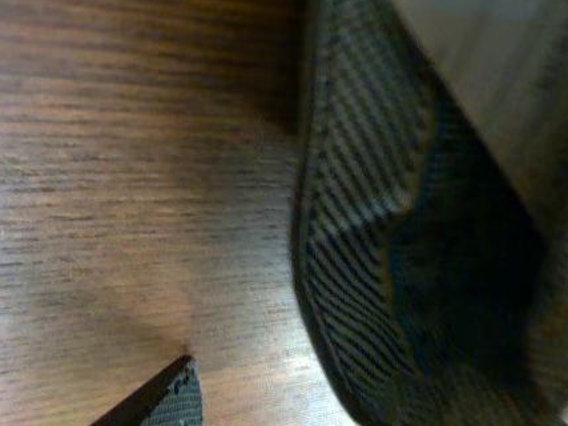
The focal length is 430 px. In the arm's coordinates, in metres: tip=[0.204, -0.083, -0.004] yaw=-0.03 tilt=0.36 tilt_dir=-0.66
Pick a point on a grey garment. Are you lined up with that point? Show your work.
Grey garment: pixel (410, 196)
Going straight down, the gripper lands at: (311, 334)
Error right in the image ≈ 0.016 m
Error up in the image ≈ 0.044 m
Image right, in the arm's axes = (cos(yaw), sin(yaw)) = (cos(-0.03), sin(-0.03)) = (1.000, -0.030)
Image up, in the arm's axes = (-sin(yaw), cos(yaw)) = (0.030, 1.000)
Move = error right × image right + error up × image up = 0.016 × (1.000, -0.030) + 0.044 × (0.030, 1.000) = (0.017, 0.044) m
Goal = tip + move = (0.204, -0.083) + (0.017, 0.044) = (0.221, -0.039) m
Distance to move = √(0.017² + 0.044²) = 0.047 m
Lined up (within 0.02 m)? 0.047 ≥ 0.02, so no
